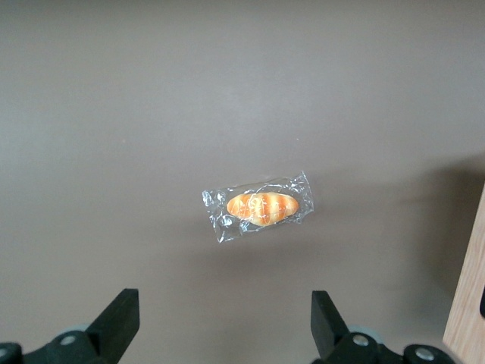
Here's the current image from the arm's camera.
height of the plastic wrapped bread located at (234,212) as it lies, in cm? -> Around 3.0cm
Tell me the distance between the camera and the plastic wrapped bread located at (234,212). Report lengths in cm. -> Around 55.8cm
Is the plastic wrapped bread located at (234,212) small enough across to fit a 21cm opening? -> Yes
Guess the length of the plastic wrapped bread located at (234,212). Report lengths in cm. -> Around 20.1cm
